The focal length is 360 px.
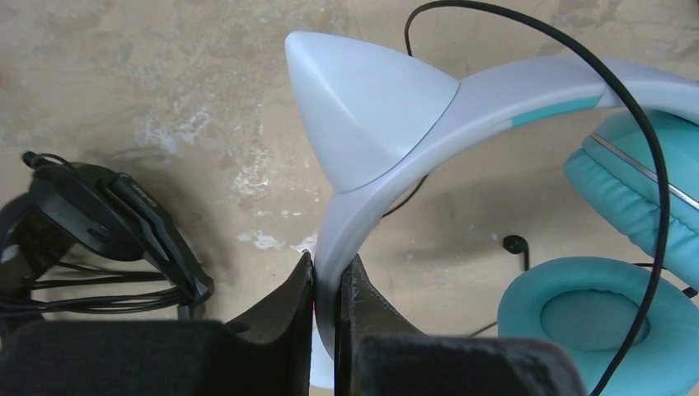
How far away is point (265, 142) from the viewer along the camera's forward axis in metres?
0.29

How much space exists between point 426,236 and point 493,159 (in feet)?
0.27

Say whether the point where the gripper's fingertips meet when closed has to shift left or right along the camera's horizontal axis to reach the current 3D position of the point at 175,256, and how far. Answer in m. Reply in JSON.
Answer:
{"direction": "left", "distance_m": 0.126}

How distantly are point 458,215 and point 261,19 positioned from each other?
0.730 feet

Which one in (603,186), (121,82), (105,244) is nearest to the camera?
(603,186)

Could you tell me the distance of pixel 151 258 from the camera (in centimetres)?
25.9

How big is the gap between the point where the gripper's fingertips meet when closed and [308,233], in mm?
156

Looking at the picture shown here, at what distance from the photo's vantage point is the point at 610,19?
0.867 feet

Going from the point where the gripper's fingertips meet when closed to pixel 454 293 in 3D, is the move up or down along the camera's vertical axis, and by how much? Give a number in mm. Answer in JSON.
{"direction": "down", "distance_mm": 53}

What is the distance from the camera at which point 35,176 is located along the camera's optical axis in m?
0.24

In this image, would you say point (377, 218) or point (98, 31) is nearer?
point (377, 218)

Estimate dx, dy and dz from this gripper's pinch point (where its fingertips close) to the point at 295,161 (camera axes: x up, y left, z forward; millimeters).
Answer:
(58, 41, 144)

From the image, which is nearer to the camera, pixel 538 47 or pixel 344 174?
pixel 344 174

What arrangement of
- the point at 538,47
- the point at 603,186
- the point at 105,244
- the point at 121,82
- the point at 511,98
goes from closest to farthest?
the point at 511,98 < the point at 603,186 < the point at 105,244 < the point at 538,47 < the point at 121,82

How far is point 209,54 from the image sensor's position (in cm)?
28.3

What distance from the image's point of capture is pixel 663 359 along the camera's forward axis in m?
0.14

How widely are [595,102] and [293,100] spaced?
231 millimetres

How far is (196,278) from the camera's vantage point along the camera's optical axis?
26.9 centimetres

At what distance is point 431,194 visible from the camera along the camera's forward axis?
0.29 meters

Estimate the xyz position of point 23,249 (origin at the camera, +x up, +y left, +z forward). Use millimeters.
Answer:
(-34, 237, 251)

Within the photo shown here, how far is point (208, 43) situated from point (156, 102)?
2.60 inches

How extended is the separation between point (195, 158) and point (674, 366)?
1.055 feet

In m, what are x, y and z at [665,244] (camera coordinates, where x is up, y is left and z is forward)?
(-0.013, -0.094, 0.106)

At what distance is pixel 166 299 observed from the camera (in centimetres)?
26.5

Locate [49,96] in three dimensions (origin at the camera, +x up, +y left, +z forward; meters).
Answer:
(0.088, 0.257, 0.294)

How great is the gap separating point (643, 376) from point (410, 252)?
0.17 m

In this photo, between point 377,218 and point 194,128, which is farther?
point 194,128
